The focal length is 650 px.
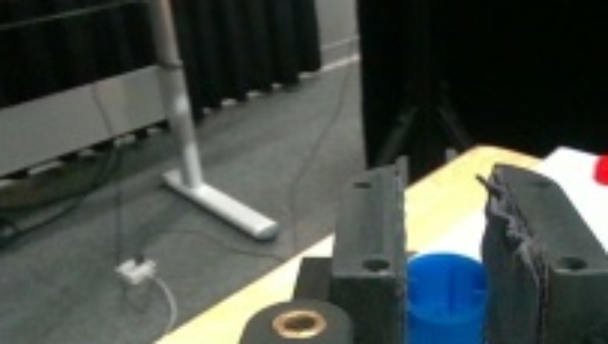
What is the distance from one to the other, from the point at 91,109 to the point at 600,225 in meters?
1.561

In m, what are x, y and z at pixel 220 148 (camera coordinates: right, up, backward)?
(-0.276, 0.079, -2.263)

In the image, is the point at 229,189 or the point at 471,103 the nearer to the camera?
the point at 471,103

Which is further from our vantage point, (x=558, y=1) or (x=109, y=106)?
(x=109, y=106)

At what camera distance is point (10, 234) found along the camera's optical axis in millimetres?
1845

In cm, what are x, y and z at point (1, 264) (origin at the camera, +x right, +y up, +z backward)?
(-75.8, -23.8, -173.1)

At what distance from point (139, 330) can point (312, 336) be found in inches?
57.66

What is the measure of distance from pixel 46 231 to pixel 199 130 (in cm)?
71.6

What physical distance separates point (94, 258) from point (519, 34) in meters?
1.173

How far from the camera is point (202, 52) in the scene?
2391 mm

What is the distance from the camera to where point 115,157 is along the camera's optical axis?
225.5 centimetres

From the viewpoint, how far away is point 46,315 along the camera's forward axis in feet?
5.011

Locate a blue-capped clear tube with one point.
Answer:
(444, 306)

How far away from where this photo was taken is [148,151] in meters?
2.283

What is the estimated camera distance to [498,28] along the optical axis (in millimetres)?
1376

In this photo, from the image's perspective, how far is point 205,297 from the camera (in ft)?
5.009

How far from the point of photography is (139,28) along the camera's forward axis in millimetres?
2137

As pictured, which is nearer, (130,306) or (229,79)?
(130,306)
